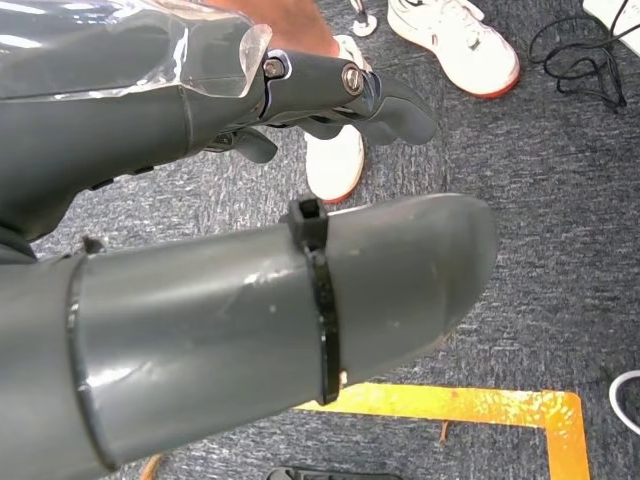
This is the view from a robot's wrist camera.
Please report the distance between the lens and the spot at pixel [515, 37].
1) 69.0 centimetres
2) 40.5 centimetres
1
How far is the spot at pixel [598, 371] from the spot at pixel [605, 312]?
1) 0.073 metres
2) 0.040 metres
1
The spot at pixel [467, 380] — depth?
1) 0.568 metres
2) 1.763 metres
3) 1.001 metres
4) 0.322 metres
1
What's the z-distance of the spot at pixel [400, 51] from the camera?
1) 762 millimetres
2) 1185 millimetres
1
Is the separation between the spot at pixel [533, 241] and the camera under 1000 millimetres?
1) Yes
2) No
1
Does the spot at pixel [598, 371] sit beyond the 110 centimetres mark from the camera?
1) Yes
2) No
2
